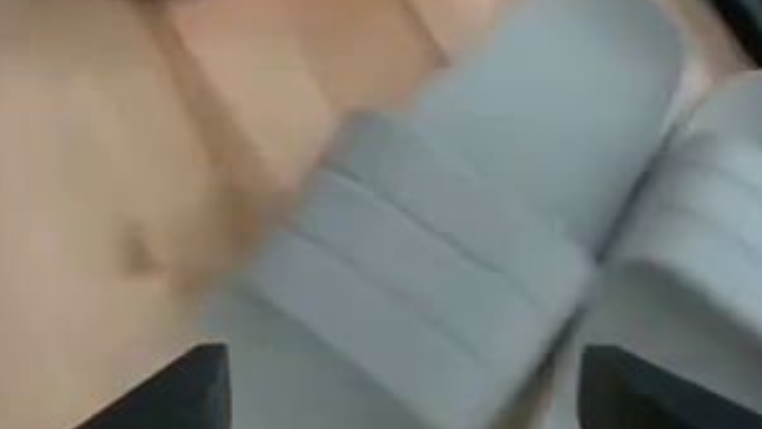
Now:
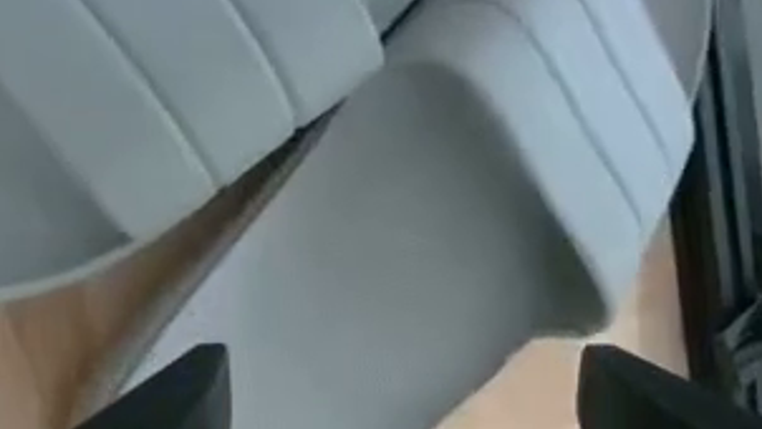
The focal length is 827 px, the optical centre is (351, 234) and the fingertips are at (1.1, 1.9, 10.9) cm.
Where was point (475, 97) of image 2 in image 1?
[679, 276]
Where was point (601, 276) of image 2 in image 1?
out of view
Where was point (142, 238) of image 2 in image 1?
out of view
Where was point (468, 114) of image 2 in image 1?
[680, 291]
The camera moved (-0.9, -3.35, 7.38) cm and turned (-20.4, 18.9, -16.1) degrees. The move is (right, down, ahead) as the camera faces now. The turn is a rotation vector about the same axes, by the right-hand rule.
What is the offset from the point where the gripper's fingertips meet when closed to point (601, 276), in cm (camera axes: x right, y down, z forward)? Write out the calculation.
Same point in image 1: out of view, so can't triangulate
Depth ≈ 22.8 cm
Right of the camera = (x - centre x) · depth / focal length = (601 - 351) · 22.8 / 827 = 6.9 cm
Down from the camera = (y - centre y) · depth / focal length = (276 - 234) · 22.8 / 827 = 1.2 cm
Offset = (right, down, depth) - fingertips = (6.9, 1.2, 22.8) - (1.1, 1.9, 10.9) = (5.8, -0.7, 11.9) cm
Between the fingers? no
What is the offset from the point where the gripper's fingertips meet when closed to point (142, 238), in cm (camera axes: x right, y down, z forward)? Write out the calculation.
Same point in image 1: out of view, so can't triangulate
Depth ≈ 18.5 cm
Right of the camera = (x - centre x) · depth / focal length = (142 - 351) · 18.5 / 827 = -4.7 cm
Down from the camera = (y - centre y) · depth / focal length = (238 - 234) · 18.5 / 827 = 0.1 cm
Offset = (right, down, depth) - fingertips = (-4.7, 0.1, 18.5) - (1.1, 1.9, 10.9) = (-5.8, -1.8, 7.6) cm
Between the fingers? no
